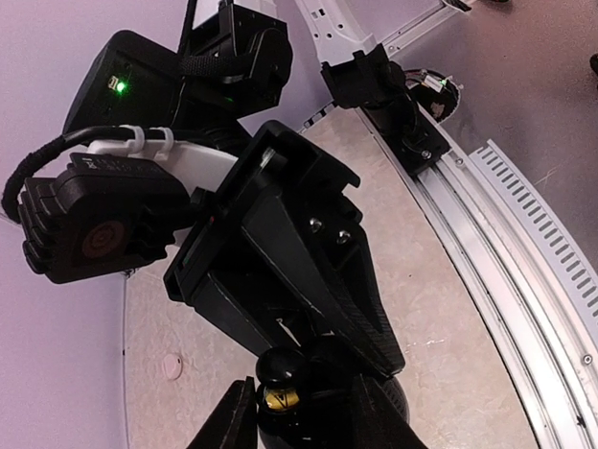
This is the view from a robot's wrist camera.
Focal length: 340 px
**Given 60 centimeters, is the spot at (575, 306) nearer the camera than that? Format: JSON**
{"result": true}

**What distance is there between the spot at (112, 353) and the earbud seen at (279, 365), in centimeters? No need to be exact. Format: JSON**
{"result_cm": 80}

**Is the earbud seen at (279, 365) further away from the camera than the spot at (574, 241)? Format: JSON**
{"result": false}

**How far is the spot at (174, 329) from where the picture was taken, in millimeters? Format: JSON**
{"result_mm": 602}

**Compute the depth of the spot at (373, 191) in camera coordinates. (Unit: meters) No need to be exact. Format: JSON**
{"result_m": 0.46}

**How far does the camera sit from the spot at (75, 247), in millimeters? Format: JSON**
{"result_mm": 81}

